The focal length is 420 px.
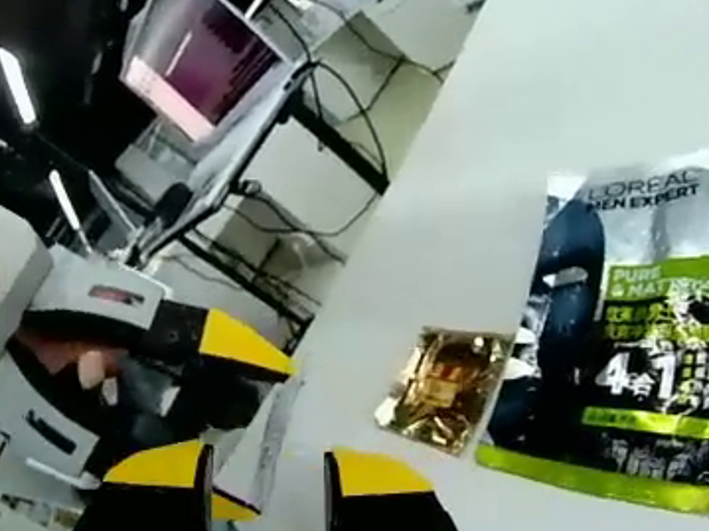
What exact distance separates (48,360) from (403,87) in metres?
3.196

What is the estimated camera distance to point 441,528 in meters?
0.070

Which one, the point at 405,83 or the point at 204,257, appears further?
the point at 405,83

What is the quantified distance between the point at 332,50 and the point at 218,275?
7.298 feet

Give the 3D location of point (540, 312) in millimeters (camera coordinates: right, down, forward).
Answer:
(90, 22, 186)

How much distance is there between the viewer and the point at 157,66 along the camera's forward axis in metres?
0.598

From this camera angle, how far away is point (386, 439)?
0.211 m

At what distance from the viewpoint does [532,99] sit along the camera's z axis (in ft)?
0.984

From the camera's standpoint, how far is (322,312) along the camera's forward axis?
34.9cm

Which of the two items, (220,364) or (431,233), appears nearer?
(220,364)

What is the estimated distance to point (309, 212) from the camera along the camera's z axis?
6.281 feet

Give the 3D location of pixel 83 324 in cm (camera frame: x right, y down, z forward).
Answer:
(-11.5, 2.7, 15.2)

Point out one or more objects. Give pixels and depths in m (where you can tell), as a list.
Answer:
- lit monitor (216, 60): 0.545 m
- pouch (640, 336)

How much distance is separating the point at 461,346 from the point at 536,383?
0.056 m

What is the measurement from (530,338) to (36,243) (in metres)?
0.223

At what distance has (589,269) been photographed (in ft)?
0.574

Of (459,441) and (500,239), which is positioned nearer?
(459,441)

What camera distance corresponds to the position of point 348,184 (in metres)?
1.998
